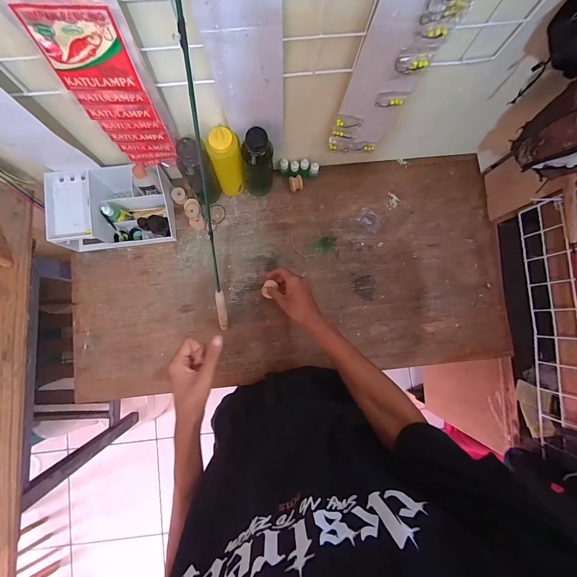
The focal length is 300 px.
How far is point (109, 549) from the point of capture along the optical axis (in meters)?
1.278

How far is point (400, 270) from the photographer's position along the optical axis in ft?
2.332

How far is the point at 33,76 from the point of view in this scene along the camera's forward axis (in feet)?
1.376

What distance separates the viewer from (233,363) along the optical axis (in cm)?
67.2

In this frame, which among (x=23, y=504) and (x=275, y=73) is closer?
(x=275, y=73)

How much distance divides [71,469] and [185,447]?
0.571m

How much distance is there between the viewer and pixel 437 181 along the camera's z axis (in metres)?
0.734

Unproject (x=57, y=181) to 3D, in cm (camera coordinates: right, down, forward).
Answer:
(-47.8, -22.0, 59.5)

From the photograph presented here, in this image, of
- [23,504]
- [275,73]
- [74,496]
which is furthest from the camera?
[74,496]

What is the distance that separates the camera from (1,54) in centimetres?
36.3

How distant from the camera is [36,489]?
0.634m

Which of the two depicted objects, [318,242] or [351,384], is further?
[318,242]

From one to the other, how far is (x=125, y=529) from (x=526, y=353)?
1.691m

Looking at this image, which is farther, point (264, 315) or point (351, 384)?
point (264, 315)

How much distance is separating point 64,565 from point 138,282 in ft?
4.628

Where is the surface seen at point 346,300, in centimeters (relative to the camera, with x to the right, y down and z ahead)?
(12.9, 2.6, 68.8)

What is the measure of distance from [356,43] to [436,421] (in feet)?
4.550

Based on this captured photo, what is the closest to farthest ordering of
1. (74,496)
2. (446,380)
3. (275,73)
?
(275,73) → (446,380) → (74,496)

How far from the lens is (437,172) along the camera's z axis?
74.0 centimetres

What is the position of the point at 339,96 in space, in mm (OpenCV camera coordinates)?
(84, -324, 513)

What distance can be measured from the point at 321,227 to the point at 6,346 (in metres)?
0.696

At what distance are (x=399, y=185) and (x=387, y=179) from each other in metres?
0.032

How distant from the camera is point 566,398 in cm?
64.5
